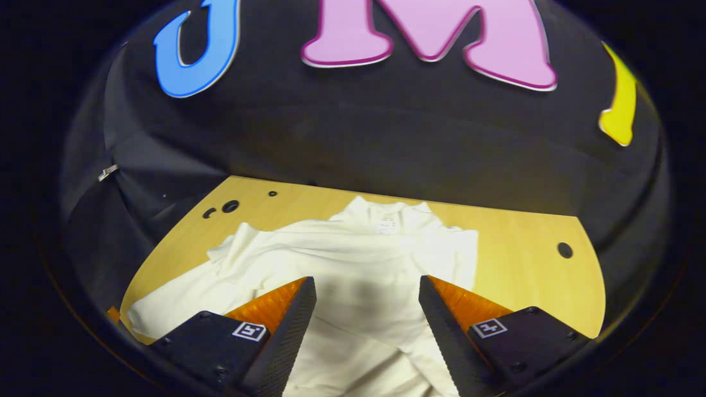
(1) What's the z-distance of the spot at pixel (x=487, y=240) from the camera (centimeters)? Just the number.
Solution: 36.3
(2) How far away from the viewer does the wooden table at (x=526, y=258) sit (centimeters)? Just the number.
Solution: 30.2
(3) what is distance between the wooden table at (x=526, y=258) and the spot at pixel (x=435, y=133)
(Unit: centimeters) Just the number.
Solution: 35.5
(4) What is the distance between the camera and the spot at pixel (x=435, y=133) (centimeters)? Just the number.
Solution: 30.1
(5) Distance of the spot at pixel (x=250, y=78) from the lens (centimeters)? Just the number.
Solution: 25.8
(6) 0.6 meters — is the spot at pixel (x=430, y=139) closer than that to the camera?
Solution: yes
